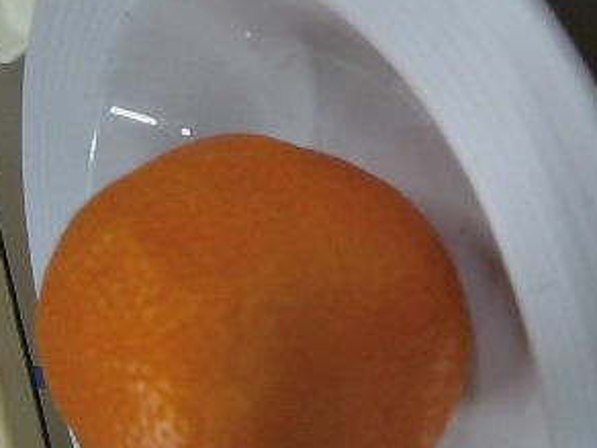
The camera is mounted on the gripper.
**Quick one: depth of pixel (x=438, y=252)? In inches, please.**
~6.4 in

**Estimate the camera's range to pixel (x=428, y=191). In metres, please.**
~0.177 m

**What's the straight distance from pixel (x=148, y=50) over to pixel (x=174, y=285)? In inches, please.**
~3.3 in

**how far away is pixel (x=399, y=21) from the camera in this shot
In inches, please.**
~5.2 in

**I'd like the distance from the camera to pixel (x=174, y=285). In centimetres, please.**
~14.8 cm

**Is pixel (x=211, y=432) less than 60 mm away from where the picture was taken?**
no

